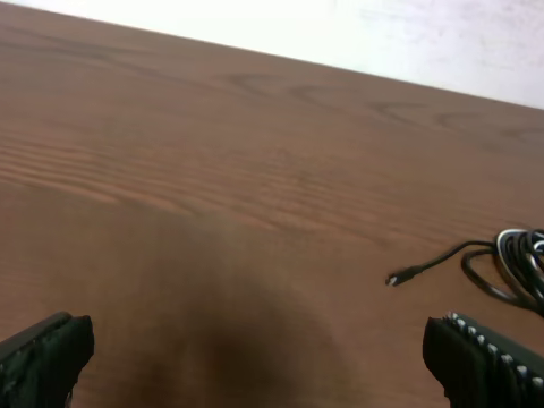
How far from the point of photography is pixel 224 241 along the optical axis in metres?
0.297

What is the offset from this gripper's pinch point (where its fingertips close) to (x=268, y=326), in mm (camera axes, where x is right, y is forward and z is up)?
(1, 158, -51)

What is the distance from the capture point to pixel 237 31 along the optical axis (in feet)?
1.775

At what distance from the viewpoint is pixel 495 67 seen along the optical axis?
0.564 meters

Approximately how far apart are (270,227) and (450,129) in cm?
32.7

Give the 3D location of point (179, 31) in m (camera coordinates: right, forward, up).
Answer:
(-0.139, 0.545, 0.258)

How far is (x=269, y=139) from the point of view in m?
0.408

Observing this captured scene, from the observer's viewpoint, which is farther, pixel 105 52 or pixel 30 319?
pixel 105 52

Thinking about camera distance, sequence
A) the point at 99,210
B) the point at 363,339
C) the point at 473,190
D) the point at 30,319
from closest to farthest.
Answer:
the point at 30,319, the point at 363,339, the point at 99,210, the point at 473,190

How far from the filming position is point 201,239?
0.295 m

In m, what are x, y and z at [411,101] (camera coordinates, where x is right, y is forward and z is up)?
(0.203, 0.538, 0.149)

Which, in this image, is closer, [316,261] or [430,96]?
[316,261]

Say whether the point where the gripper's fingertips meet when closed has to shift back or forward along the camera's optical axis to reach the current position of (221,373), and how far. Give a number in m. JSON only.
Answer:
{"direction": "forward", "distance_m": 0.130}

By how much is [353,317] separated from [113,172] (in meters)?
0.238

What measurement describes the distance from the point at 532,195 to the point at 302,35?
36.7 centimetres

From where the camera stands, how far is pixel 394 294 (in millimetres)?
293

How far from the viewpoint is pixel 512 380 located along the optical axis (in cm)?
6.7

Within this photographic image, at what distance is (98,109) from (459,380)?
409mm

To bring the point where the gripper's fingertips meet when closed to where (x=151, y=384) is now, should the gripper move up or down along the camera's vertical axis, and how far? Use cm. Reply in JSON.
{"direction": "down", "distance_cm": 7.3}

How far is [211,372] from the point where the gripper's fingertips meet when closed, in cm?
15.1

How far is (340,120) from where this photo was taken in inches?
18.23

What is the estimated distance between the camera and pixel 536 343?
28.5cm

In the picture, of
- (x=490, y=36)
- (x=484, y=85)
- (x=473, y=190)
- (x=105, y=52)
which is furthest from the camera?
(x=484, y=85)

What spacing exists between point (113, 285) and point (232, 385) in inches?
4.19

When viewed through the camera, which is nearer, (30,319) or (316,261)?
(30,319)

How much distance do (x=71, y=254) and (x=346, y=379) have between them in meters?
0.210

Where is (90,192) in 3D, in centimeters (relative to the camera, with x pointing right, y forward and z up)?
(-15.5, 30.7, 1.0)
